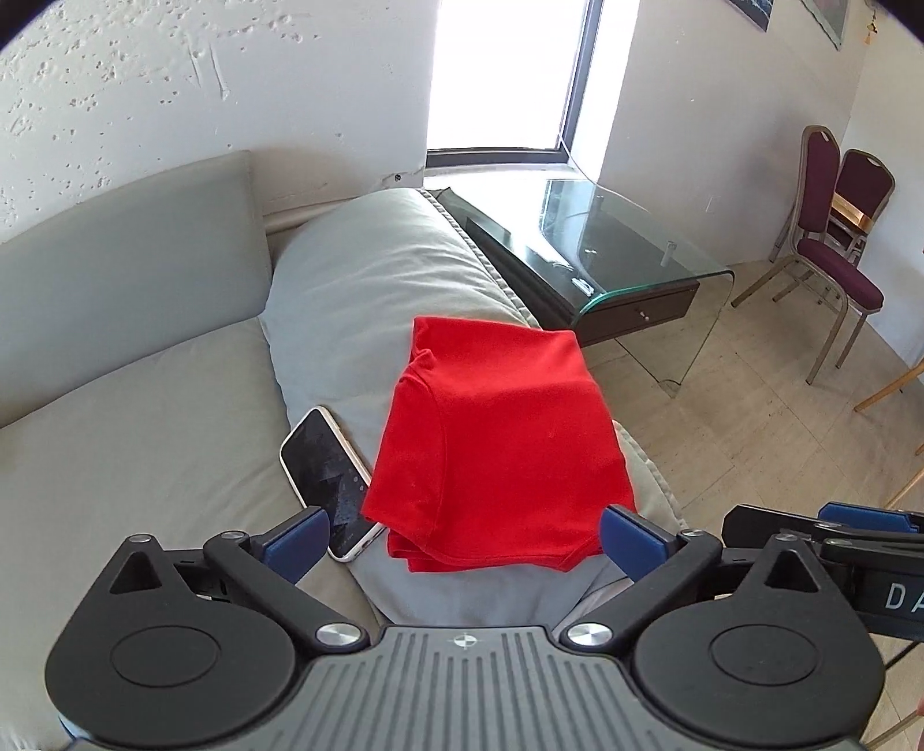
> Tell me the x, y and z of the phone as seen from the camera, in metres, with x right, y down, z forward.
(-0.133, 0.063, 0.383)
